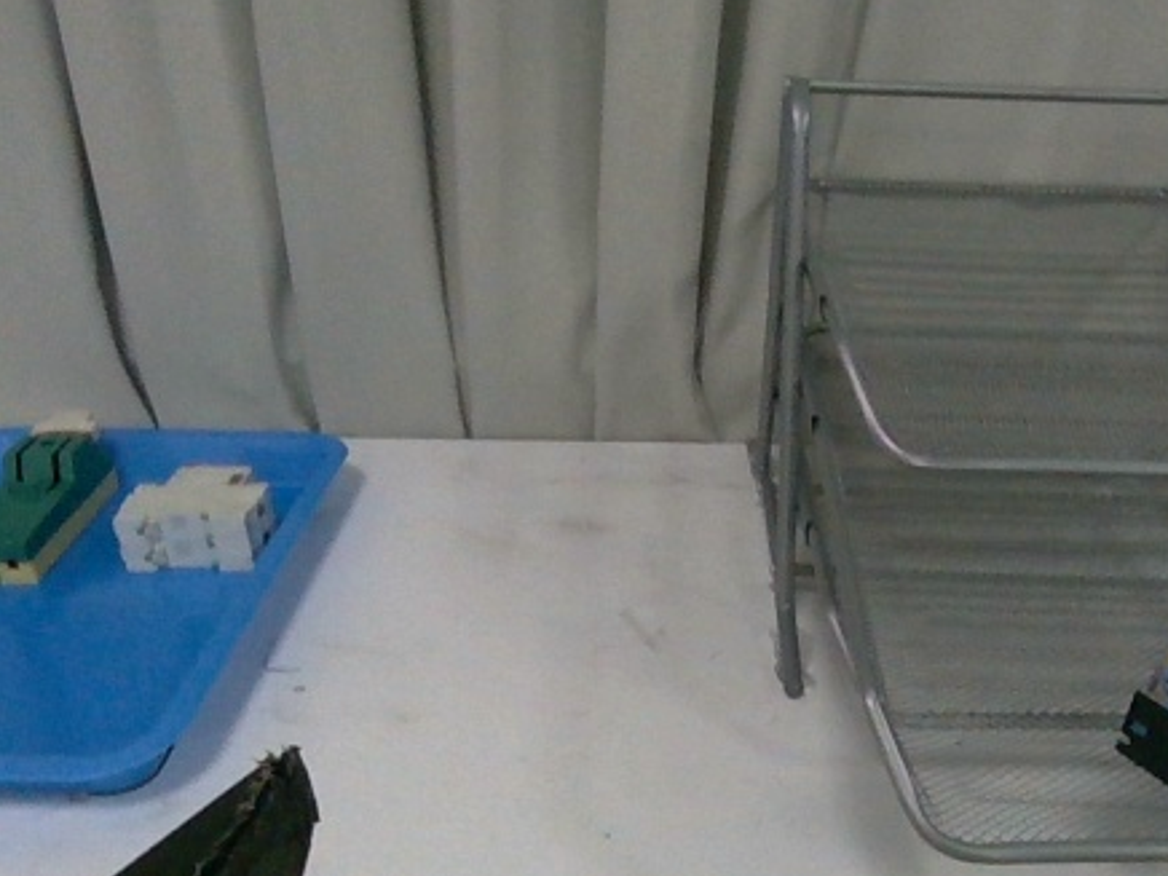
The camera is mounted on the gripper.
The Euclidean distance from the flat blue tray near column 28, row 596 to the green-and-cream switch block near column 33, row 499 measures 2.7 in.
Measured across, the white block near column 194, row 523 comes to 3.4 in.
